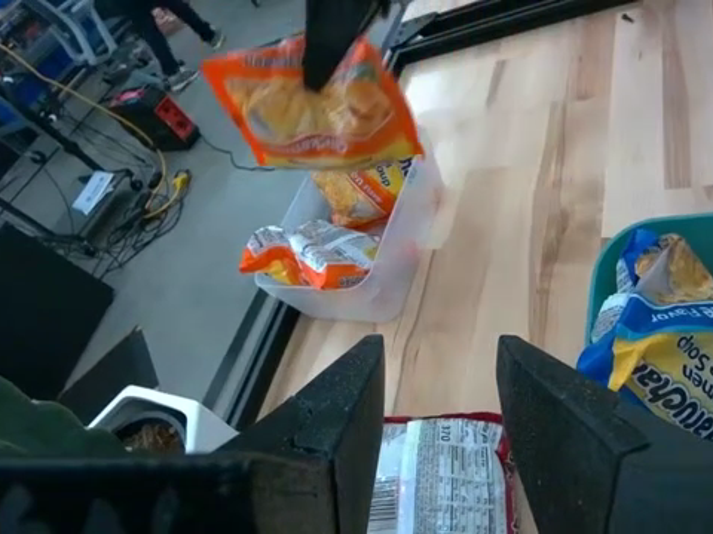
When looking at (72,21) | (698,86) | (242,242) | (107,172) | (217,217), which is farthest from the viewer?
(72,21)

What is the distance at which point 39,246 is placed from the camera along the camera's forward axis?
2.235 meters

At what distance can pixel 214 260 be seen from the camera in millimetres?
2276

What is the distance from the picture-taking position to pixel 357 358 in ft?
0.299

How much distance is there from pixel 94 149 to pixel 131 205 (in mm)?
909

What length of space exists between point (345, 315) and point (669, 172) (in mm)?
289

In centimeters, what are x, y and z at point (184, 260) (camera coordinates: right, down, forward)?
(-82.3, -3.2, 240.4)

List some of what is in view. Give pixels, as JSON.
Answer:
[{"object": "clear plastic tray", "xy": [382, 288]}]

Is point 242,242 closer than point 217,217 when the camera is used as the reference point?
Yes

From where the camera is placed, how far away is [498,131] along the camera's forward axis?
487 mm

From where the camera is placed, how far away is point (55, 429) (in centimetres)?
24.1

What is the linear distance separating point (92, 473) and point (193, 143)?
3.418 metres

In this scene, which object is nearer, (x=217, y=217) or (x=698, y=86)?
(x=698, y=86)

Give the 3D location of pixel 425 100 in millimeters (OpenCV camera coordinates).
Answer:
(86, -205, 588)

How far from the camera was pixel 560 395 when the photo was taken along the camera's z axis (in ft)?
0.237

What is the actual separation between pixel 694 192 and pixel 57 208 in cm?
366.8

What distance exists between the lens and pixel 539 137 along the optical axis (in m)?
0.452

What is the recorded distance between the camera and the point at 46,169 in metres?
3.850
